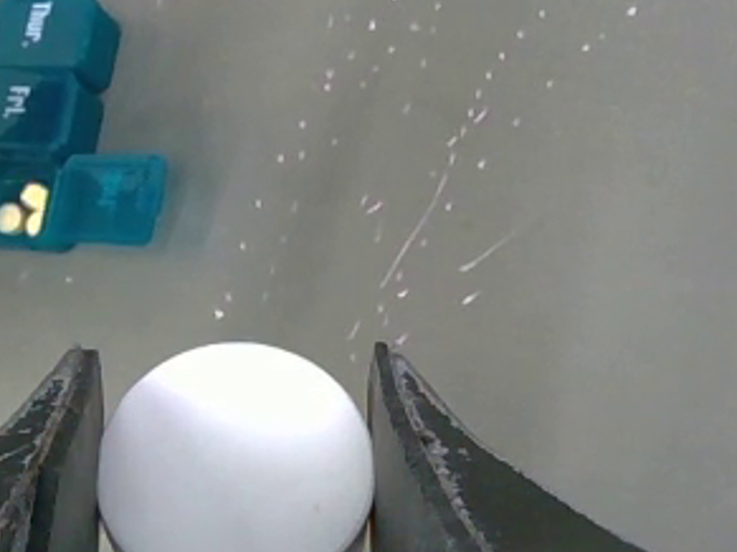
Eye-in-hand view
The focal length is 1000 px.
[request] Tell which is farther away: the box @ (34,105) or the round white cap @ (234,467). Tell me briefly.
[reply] The box, by depth.
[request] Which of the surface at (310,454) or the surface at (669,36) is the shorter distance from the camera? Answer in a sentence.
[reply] The surface at (310,454) is closest.
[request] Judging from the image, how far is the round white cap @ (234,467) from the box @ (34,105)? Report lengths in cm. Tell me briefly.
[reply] About 21.4 centimeters apart.
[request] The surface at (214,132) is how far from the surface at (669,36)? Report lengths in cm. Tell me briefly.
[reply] ~14.1 centimeters
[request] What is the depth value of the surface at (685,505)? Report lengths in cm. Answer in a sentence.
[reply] I'd say 25.9 centimeters.
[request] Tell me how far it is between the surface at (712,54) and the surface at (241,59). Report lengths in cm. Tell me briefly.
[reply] Estimated: 14.3 centimeters.
